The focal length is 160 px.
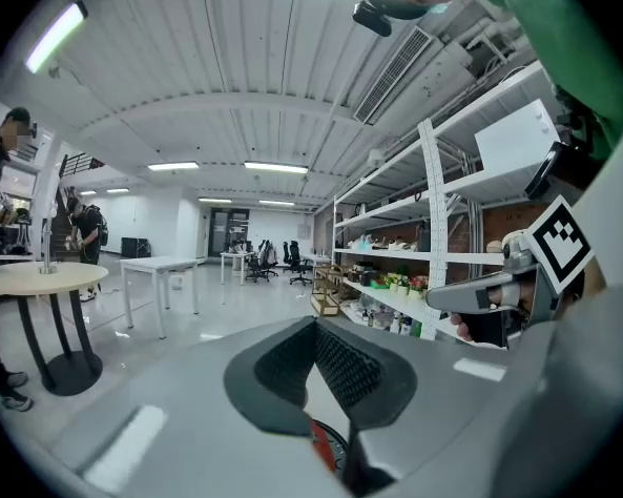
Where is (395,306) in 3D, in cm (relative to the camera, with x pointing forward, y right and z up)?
(118.8, 69.0, -47.8)

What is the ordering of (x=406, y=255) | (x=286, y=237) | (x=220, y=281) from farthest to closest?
(x=286, y=237)
(x=220, y=281)
(x=406, y=255)

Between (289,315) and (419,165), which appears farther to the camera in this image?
(289,315)

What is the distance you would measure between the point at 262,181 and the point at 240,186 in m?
0.96

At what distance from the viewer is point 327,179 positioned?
3785 millimetres

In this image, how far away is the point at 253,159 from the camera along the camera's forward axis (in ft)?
10.15

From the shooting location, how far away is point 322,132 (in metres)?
1.95

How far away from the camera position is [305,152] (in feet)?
9.41

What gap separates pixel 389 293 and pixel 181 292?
3501mm

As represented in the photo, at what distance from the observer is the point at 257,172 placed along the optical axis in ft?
12.24

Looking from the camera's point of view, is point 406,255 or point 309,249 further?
point 309,249

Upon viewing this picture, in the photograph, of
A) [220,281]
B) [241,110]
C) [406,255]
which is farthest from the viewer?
[220,281]

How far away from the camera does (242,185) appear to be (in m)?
4.58

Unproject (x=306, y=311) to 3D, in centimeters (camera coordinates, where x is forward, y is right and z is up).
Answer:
(246.4, -8.4, -100.7)

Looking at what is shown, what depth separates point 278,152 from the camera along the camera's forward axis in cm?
288.9

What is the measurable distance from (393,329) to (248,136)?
11.396 feet

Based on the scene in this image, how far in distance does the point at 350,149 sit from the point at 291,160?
1281mm

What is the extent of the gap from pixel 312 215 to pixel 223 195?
11.123 ft

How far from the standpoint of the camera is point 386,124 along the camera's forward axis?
60.06 inches

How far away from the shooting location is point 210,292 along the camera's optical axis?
2.85 m

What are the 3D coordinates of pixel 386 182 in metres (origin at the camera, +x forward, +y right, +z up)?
(1.748, 0.918, 0.814)

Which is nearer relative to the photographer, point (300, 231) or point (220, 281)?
point (220, 281)

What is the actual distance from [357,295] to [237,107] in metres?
3.16
